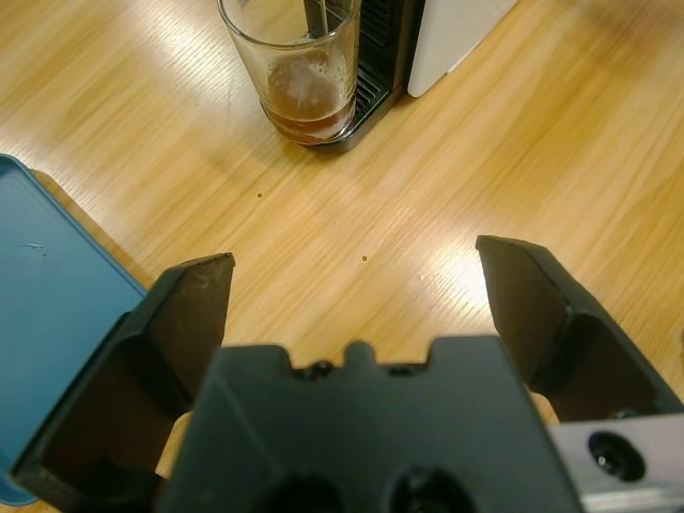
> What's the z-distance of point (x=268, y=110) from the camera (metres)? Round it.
In camera coordinates, point (x=268, y=110) has a depth of 0.21m.
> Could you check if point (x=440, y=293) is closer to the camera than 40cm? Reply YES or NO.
YES.
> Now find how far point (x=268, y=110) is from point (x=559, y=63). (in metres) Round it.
The 3D distance between point (x=559, y=63) and point (x=268, y=110) comes to 0.26m.
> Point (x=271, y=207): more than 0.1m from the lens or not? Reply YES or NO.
YES.
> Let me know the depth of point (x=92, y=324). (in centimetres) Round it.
Looking through the camera, point (x=92, y=324) is about 23cm away.
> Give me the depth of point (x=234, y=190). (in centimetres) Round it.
Point (x=234, y=190) appears at a camera distance of 25cm.
